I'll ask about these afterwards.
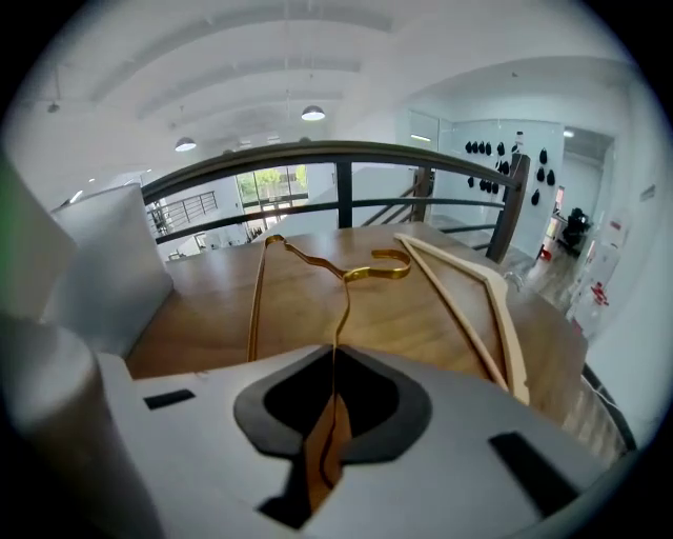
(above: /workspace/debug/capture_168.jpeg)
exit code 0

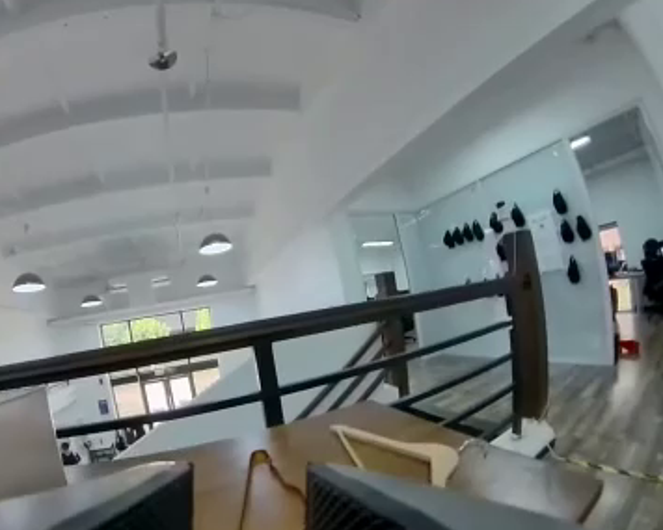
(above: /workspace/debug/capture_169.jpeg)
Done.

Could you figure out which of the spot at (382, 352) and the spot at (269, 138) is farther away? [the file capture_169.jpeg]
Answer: spot at (269, 138)
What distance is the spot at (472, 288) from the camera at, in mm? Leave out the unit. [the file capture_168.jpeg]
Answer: 223
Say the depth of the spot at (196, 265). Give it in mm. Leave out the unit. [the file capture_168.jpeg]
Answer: 348
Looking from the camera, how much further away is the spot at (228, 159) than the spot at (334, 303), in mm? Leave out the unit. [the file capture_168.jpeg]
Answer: 187
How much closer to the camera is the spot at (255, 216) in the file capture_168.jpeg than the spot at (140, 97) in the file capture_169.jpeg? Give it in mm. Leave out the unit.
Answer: 1955
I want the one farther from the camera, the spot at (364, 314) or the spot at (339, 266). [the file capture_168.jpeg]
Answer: spot at (339, 266)
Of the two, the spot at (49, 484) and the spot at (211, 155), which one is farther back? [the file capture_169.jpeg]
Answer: spot at (211, 155)
